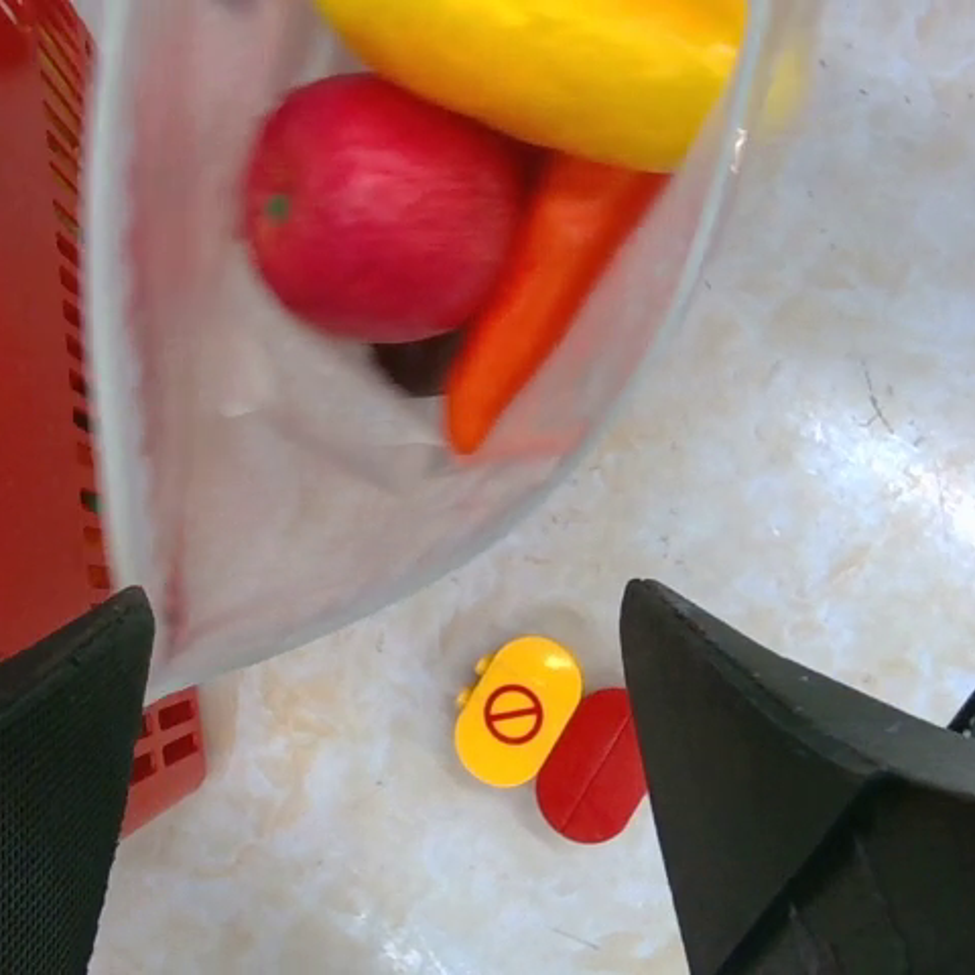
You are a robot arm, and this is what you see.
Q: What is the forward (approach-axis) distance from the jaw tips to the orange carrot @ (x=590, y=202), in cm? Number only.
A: 11.6
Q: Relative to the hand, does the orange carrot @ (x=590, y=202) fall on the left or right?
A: right
